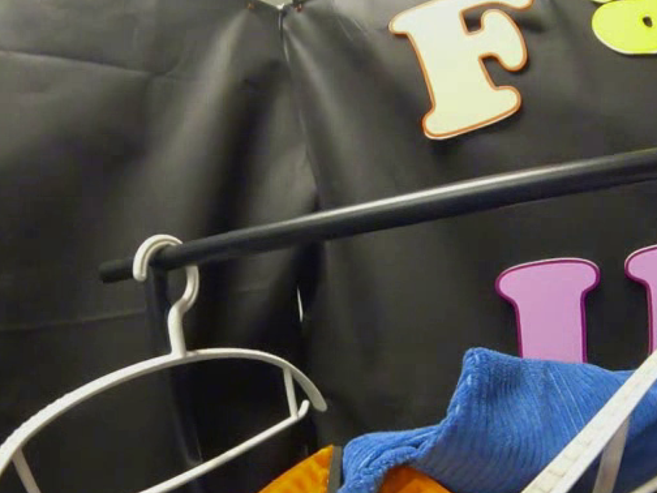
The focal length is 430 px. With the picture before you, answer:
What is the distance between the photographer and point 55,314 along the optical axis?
32.4 centimetres

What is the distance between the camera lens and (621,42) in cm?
42.6

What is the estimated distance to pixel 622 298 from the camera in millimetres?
432

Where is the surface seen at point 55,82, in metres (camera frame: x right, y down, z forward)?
(-0.321, -0.217, 0.375)

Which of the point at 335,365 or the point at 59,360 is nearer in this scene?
the point at 59,360

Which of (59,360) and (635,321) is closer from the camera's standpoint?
(59,360)

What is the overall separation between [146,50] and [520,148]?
54.8cm

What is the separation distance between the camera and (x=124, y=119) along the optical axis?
0.44 m

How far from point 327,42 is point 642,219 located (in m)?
0.64

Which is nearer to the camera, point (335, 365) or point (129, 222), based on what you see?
point (129, 222)

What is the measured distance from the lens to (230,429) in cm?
46.9

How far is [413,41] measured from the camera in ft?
1.99

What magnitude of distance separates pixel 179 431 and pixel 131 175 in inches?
13.00

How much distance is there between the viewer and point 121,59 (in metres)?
0.46

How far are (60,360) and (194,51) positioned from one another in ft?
1.73

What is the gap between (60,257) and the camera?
344 mm

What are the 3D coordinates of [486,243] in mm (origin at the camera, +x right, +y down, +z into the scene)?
(215, -6, 538)
